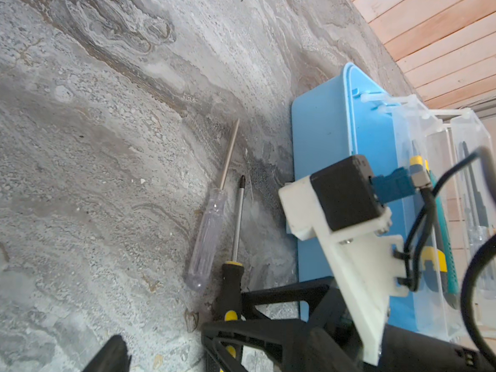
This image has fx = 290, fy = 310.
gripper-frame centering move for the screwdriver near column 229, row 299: 0.011m right; 0.081m down
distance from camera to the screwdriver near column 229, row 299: 0.215m
